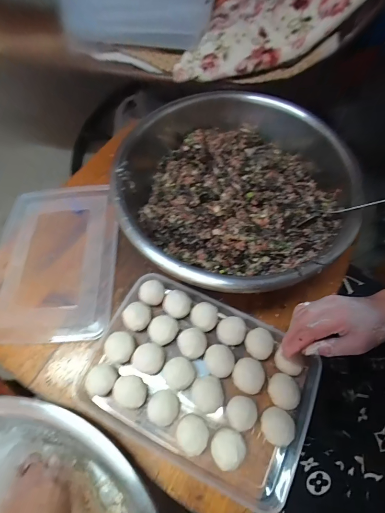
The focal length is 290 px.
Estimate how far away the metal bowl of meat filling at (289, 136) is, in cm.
49.6
